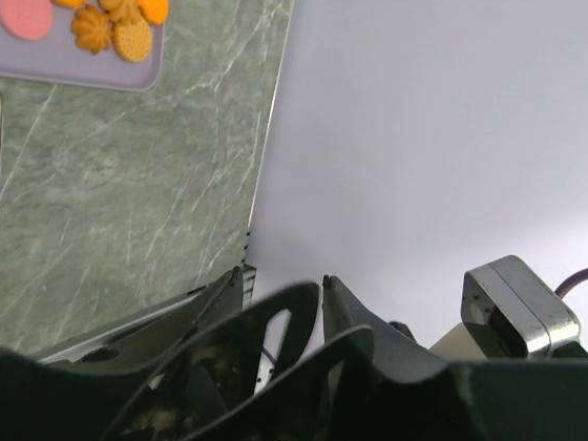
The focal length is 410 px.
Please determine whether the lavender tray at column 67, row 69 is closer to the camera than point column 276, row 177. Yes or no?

yes

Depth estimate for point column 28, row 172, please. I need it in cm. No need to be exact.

Somewhere near 38cm.

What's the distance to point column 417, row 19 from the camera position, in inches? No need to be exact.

The depth is 28in.

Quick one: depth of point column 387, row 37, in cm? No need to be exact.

Looks like 73cm.

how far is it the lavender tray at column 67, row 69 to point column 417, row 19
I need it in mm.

572mm

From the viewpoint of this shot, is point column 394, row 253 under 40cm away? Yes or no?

no

